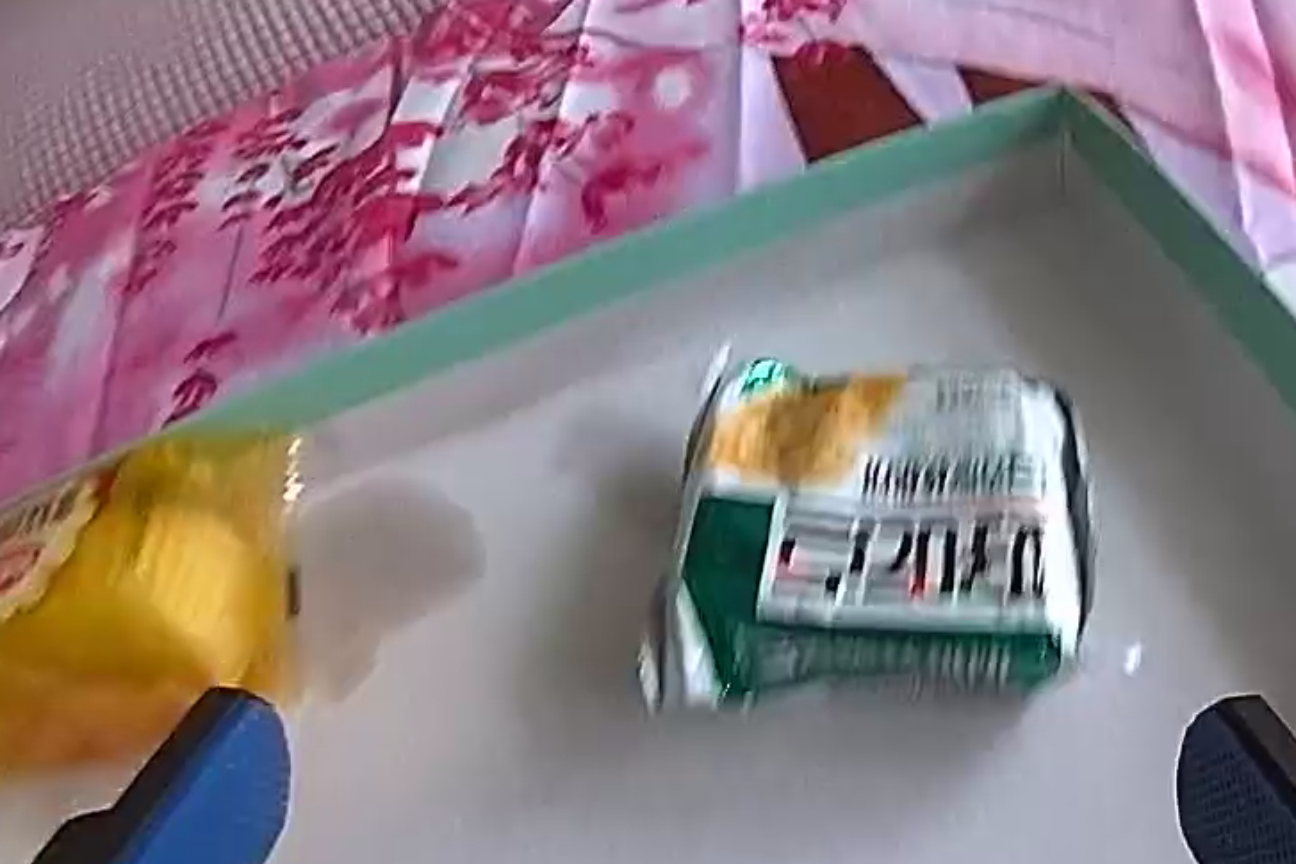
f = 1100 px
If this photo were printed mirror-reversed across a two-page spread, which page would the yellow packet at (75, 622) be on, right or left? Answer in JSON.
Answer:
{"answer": "right"}
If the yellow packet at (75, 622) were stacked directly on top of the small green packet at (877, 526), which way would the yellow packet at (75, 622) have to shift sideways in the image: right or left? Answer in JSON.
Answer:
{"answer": "right"}
